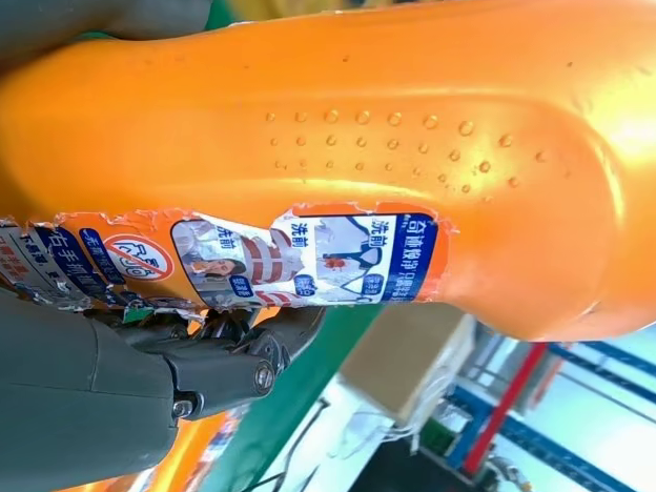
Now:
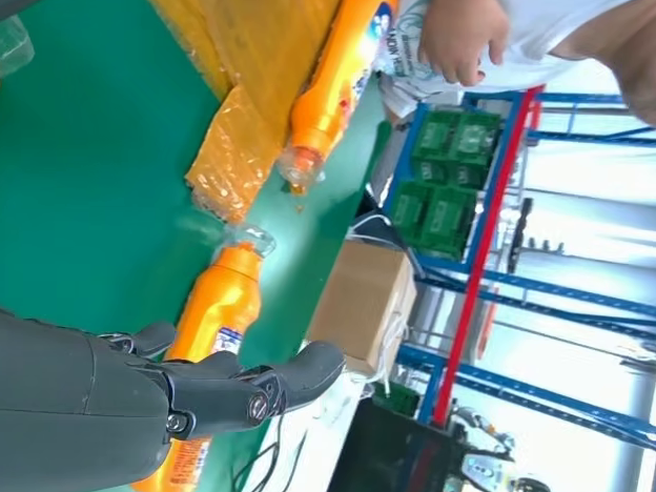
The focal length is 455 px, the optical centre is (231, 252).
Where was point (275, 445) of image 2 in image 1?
[281, 475]
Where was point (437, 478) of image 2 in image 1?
out of view
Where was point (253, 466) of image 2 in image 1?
out of view
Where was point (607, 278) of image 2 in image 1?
out of view
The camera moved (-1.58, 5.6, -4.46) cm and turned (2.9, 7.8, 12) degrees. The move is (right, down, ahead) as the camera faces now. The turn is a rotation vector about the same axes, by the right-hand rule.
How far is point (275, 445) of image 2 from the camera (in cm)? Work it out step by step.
Same point in image 1: (281, 475)
Lens distortion: small
Corrected for the turn = (281, 475) rotated by (-2.9, -7.8, -12) degrees = (268, 492)
Parallax in y = 492 − 445 = 47 px
Pixels from centre = 492 − 252 = 240 px
Depth = (focal length × move down − pixels from centre × move ahead) ÷ parallax = (455 × 5.6 − 240 × (-4.46)) ÷ 47 = (2548 − (-1070.4)) ÷ 47 = 3618.4 ÷ 47 = 77.0 cm
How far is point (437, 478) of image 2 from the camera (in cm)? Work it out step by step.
Same point in image 1: out of view, so can't triangulate
Estimated depth ≈ 178.9 cm
